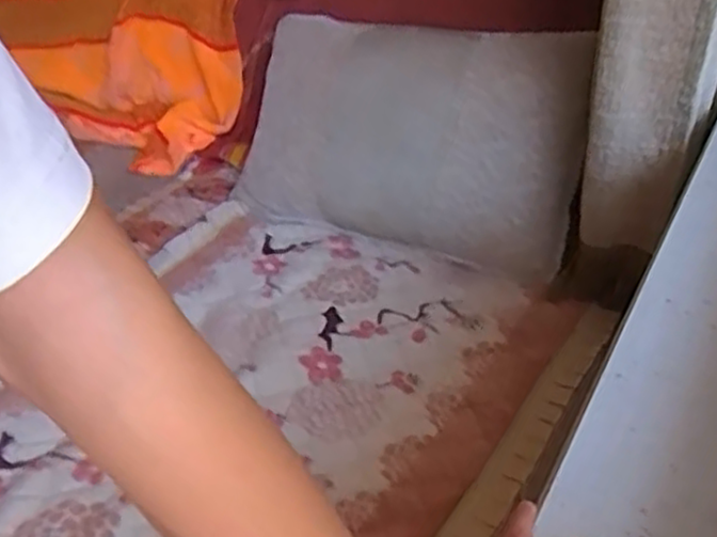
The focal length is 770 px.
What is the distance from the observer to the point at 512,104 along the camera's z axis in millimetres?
1115

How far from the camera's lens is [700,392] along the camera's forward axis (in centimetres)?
53.5

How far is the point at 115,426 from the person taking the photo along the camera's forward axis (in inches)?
8.53

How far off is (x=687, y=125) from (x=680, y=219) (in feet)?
0.720

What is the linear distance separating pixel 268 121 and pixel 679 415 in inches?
38.41

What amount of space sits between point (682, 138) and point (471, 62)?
1.177ft

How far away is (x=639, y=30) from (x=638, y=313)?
41.3 centimetres

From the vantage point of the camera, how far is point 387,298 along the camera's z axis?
113.5 cm

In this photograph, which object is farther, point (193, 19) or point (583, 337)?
point (193, 19)

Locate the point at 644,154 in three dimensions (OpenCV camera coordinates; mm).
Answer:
(344, -136, 932)

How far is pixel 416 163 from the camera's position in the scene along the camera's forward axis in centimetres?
119.9

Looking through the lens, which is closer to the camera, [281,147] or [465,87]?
[465,87]

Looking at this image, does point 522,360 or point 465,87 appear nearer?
point 522,360

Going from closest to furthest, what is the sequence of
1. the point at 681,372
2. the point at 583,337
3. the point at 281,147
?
the point at 681,372
the point at 583,337
the point at 281,147

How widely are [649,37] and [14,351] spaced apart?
0.833 m

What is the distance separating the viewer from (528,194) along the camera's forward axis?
1131 mm

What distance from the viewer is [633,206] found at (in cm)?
98.5

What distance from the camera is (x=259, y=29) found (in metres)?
1.437

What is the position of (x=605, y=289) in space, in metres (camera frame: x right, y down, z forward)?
(0.351, 0.031, 1.089)

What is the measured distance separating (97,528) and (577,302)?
707mm

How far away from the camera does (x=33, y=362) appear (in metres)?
0.213

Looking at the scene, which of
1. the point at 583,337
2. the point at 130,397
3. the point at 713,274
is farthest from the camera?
the point at 583,337

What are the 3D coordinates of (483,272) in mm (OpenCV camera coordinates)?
(193, 7, 1184)
